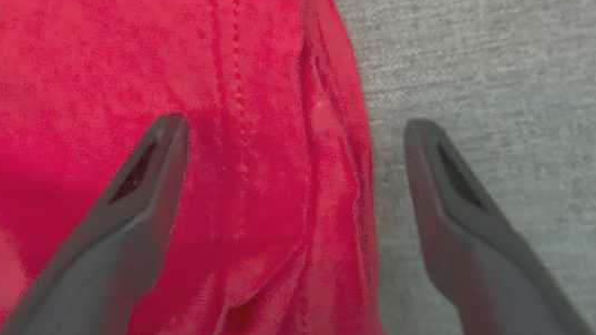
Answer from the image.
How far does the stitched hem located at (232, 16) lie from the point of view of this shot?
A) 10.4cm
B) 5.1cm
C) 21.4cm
A
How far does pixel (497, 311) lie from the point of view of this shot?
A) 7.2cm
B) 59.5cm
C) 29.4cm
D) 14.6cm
A
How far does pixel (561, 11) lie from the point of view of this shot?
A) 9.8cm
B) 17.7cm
A
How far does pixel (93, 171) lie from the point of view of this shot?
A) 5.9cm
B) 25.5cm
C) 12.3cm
C
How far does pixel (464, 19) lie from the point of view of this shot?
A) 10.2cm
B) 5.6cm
A
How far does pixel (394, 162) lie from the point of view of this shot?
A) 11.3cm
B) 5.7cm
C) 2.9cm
A
